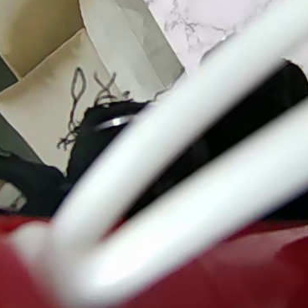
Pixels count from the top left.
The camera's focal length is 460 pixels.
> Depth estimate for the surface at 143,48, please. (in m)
0.628 m
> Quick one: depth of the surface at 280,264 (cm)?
7.1 cm
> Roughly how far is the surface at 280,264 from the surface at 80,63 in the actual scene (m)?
0.560 m
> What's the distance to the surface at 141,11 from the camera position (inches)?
23.6 in
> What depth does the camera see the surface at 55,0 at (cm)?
55.4 cm
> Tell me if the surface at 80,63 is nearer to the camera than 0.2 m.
No
